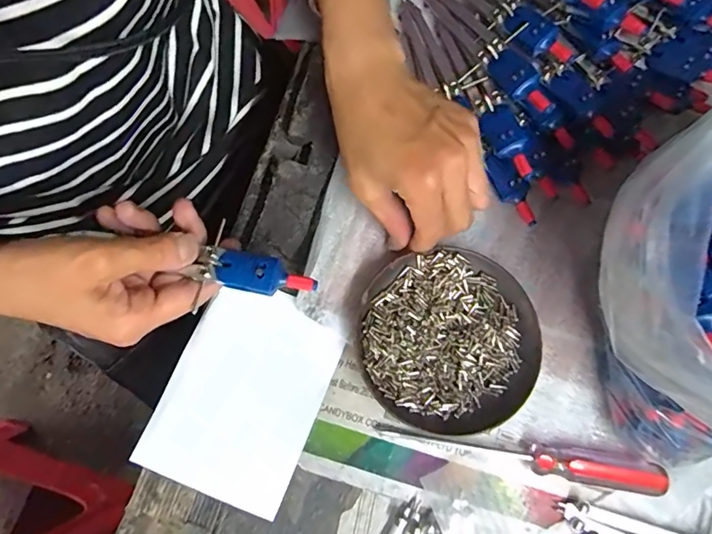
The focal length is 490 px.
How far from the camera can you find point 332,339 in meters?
0.324

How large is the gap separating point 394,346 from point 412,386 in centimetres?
2.6

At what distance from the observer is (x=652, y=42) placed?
14.20 inches

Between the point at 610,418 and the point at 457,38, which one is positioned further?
the point at 457,38

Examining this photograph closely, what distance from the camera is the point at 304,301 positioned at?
0.326 meters

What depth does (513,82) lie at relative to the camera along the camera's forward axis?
333 mm

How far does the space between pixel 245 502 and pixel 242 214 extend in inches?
7.29

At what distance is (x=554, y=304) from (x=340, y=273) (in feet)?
0.496

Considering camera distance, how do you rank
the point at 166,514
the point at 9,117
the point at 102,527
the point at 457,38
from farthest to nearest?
1. the point at 102,527
2. the point at 457,38
3. the point at 166,514
4. the point at 9,117

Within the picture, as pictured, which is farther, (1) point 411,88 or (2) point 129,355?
(2) point 129,355

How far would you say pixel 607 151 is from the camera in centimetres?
36.5

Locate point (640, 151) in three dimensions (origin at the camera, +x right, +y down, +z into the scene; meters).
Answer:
(0.212, -0.086, 0.364)

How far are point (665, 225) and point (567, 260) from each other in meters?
0.116

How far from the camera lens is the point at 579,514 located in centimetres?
30.2

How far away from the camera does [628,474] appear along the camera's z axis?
0.974 feet

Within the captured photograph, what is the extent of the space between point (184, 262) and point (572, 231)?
0.885ft

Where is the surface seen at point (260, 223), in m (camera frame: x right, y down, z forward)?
(-0.062, -0.028, 0.320)

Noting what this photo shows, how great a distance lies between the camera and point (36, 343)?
2.969 ft

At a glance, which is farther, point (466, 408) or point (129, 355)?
point (129, 355)

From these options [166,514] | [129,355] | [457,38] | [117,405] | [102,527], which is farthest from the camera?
[117,405]

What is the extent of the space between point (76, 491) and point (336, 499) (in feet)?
1.892

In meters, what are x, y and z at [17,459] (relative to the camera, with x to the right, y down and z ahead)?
(-0.508, 0.288, 0.733)

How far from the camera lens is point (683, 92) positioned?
35.8 centimetres
